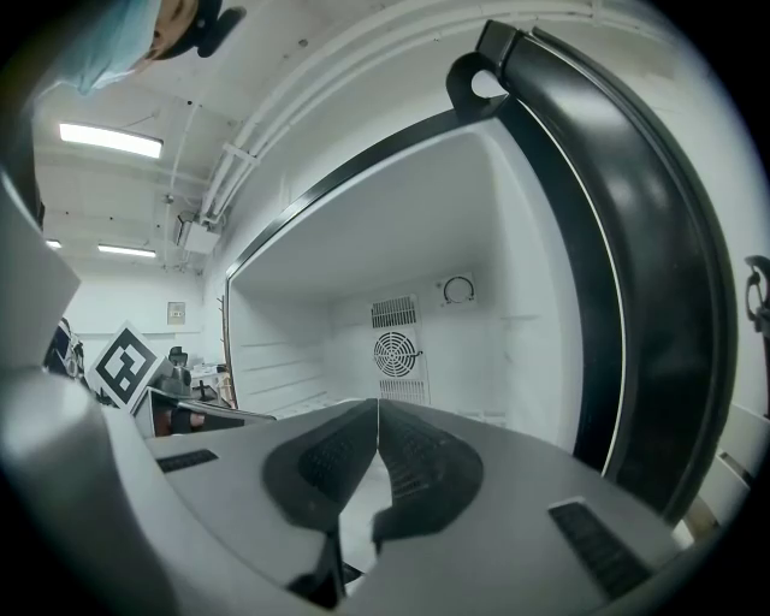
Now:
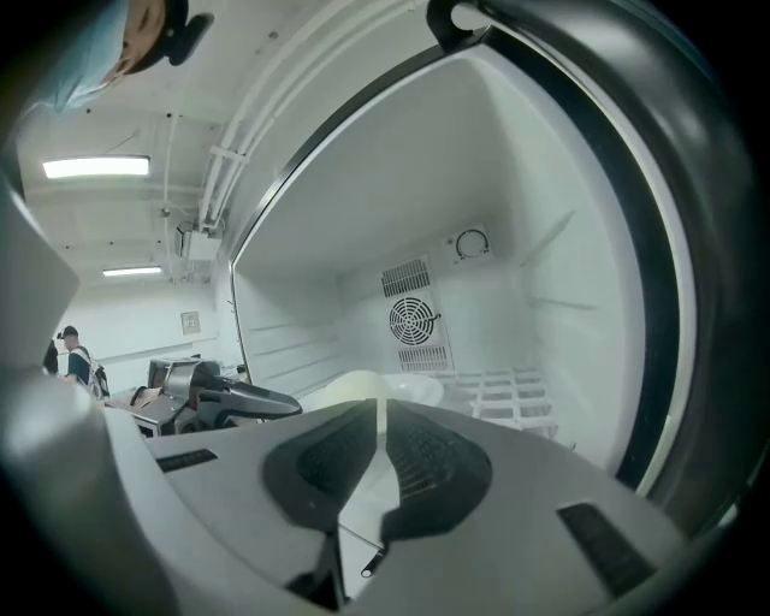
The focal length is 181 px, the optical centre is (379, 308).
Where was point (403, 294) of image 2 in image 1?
[390, 327]
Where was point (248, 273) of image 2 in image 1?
[245, 291]
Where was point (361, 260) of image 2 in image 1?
[354, 290]
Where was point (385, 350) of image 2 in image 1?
[367, 378]
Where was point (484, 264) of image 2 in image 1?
[467, 310]
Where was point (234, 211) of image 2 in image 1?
[236, 209]
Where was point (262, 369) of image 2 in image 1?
[248, 385]
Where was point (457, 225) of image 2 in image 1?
[447, 271]
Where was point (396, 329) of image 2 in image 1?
[379, 360]
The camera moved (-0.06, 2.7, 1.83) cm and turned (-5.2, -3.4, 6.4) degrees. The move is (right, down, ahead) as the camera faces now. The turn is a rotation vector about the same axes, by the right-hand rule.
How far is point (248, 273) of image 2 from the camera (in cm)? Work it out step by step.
Same point in image 1: (245, 291)
Lens distortion: too large to triangulate
Depth ≈ 25.6 cm
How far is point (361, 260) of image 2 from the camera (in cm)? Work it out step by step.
Same point in image 1: (354, 290)
Lens distortion: small
Without the rotation = (354, 290) rotated by (5.2, 3.4, -6.4) degrees = (362, 276)
Parallax in y = 276 - 260 = 16 px
Pixels from centre = 276 - 308 = -32 px
Depth = (focal length · move down - pixels from centre · move ahead) / parallax = (181 · 2.7 - (-32) · 1.83) / 16 = (488.7 - (-58.56)) / 16 = 547.26 / 16 = 34.2 cm
